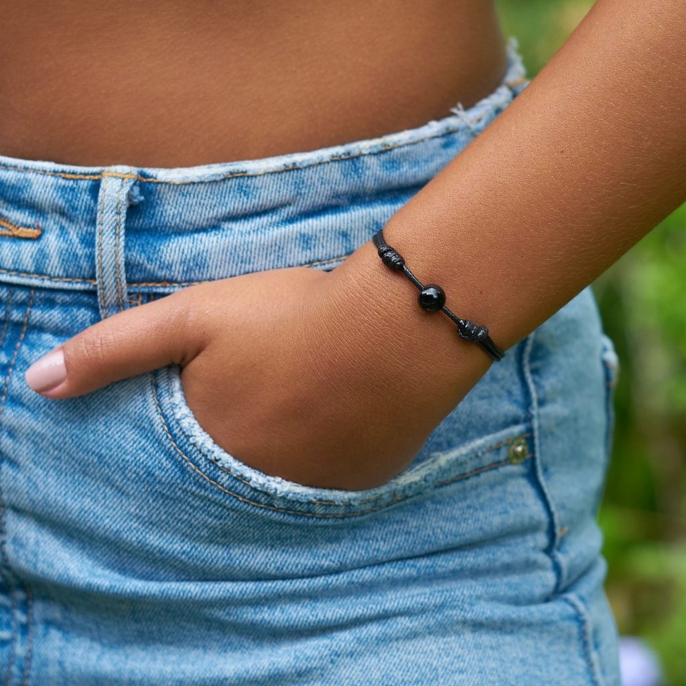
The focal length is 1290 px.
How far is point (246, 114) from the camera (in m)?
0.457
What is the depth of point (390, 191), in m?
0.472
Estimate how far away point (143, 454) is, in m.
0.444
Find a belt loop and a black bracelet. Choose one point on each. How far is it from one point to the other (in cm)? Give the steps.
Belt loop: pixel (112, 237), depth ≈ 44.2 cm
Black bracelet: pixel (436, 300), depth ≈ 41.9 cm
Gap in the image plane ≈ 11.2 cm
Depth gap = 44.2 − 41.9 = 2.3 cm
Total distance = √(gap in the image plane² + depth gap²) = √(11.2² + 2.3²) = 11.4 cm
